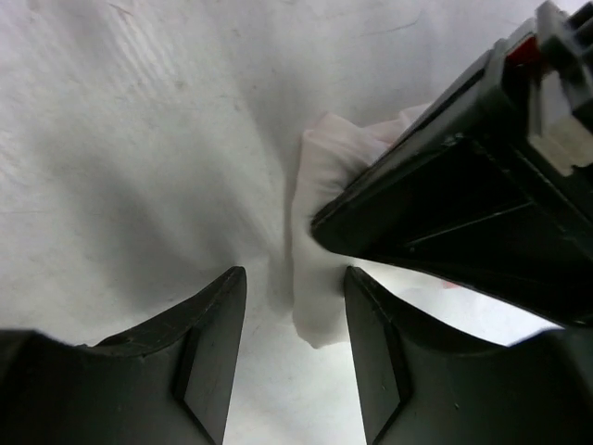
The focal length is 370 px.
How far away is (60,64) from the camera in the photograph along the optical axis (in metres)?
0.100

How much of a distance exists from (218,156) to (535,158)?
3.80 inches

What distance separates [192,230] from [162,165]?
0.088 feet

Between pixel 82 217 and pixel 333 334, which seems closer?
pixel 82 217

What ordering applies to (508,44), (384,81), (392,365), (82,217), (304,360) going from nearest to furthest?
(392,365) < (508,44) < (82,217) < (384,81) < (304,360)

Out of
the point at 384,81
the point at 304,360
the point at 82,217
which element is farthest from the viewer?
the point at 304,360

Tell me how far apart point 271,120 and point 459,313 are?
204 millimetres

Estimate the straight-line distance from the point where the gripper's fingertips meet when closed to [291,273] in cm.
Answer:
2.0

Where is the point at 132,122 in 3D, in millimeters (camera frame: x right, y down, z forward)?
(-51, -31, 114)

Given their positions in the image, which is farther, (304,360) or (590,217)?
(304,360)

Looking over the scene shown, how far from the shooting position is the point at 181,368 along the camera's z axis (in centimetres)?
7.2

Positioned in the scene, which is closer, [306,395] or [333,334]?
[333,334]

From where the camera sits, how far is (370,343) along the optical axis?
0.093 metres

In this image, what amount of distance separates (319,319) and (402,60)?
11.9 centimetres

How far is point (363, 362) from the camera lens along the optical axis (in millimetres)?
103

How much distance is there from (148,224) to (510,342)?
1.078 ft

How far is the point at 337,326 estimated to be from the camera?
163 millimetres

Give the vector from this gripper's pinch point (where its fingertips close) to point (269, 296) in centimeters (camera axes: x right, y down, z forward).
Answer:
(-0.9, 1.5, 1.7)

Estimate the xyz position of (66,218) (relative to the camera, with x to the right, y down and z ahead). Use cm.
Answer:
(-7.2, -0.1, 11.4)

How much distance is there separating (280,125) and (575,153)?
0.099 m

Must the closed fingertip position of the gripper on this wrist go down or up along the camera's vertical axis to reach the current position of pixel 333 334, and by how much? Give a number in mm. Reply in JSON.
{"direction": "down", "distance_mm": 32}

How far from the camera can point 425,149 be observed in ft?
0.292

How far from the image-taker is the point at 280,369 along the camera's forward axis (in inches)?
7.34

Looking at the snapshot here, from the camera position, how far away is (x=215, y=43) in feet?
0.386

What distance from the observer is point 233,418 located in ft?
0.598

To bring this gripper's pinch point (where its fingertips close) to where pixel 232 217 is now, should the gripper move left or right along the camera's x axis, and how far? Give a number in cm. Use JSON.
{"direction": "left", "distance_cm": 2.1}

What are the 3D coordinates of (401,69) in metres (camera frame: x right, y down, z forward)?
(0.047, -0.067, 0.159)
